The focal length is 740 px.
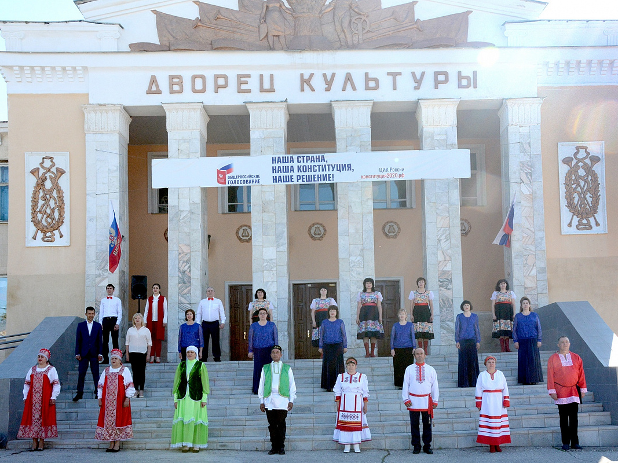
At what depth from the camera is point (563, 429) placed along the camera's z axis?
10.1 meters

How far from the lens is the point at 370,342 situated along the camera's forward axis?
13.9m

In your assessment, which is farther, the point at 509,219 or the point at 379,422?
the point at 509,219

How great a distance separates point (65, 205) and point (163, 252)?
3907 millimetres

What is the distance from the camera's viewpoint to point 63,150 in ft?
51.7

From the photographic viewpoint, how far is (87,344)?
39.5 ft

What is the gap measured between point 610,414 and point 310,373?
16.1 ft

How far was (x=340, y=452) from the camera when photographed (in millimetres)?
10117

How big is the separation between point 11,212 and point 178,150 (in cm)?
375

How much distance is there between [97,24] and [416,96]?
700 cm

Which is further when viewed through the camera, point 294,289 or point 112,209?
point 294,289

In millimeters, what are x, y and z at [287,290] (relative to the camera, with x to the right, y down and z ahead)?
(-445, 1234, 15359)

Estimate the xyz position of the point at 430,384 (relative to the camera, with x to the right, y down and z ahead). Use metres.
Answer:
(1.66, 2.08, 10.06)

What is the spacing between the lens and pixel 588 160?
15823mm

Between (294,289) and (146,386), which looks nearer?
(146,386)

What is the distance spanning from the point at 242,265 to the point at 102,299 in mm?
5925

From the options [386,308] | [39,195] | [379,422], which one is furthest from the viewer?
[386,308]

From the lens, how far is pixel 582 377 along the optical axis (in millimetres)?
10189

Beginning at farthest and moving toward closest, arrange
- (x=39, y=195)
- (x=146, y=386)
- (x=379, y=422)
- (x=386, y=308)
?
(x=386, y=308) → (x=39, y=195) → (x=146, y=386) → (x=379, y=422)

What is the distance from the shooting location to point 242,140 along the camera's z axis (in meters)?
19.2

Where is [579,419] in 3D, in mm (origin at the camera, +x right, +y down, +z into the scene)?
(4001, 2780, 10931)

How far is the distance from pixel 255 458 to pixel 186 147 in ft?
25.8

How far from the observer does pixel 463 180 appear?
63.2ft
